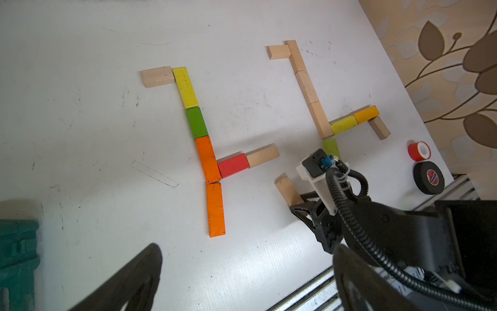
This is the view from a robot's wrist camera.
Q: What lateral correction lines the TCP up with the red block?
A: 28 millimetres to the left.
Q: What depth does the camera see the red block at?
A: About 348 millimetres.
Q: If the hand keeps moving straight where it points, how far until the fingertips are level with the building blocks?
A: About 237 millimetres.
